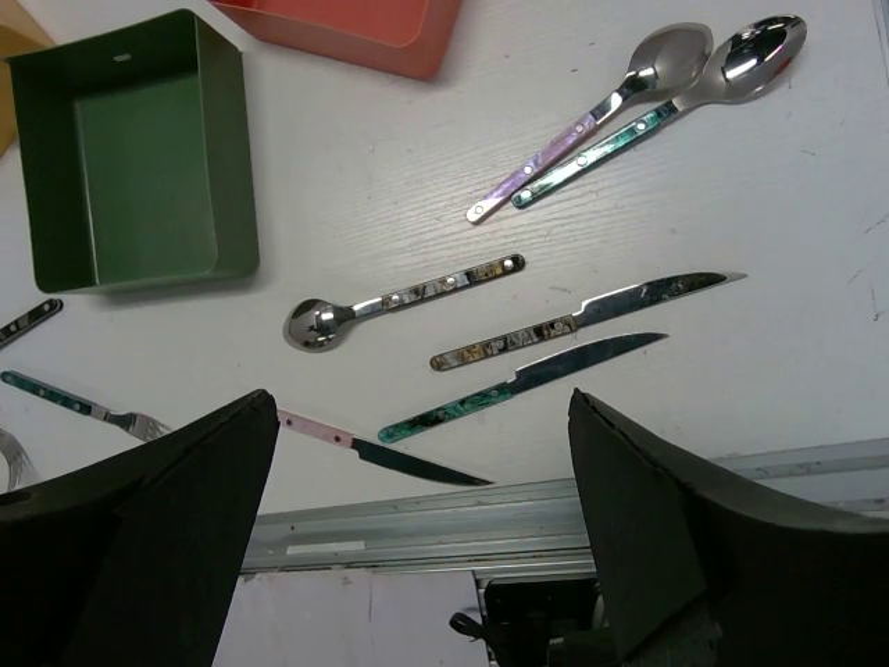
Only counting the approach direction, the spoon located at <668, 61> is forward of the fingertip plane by 12.3 inches.
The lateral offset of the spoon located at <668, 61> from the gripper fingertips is 6.4 inches to the right.
